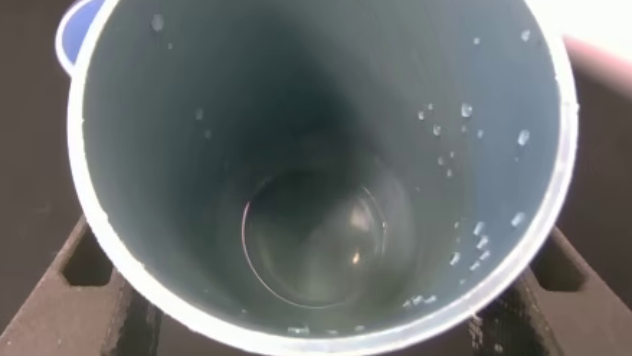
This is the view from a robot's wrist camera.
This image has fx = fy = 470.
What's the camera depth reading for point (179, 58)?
10.6 cm
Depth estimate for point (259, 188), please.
17.3 cm
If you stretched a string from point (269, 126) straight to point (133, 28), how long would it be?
7.0 cm
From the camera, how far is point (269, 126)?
15.5 cm
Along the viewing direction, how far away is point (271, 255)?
16.8 cm
